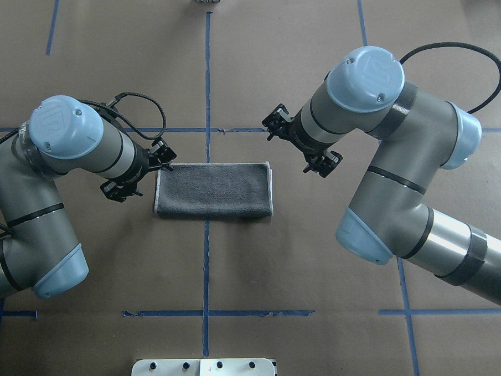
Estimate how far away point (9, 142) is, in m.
0.494
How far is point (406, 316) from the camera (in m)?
0.760
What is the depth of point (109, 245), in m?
0.800
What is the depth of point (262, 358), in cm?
71.9
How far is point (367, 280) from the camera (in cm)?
78.5
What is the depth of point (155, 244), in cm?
80.1
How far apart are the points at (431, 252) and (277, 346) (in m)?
0.381
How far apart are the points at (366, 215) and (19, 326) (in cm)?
66.4
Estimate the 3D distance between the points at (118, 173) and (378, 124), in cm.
37.1
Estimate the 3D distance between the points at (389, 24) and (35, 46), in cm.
91.1
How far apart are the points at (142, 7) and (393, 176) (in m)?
0.821
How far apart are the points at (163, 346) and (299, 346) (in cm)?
25.9
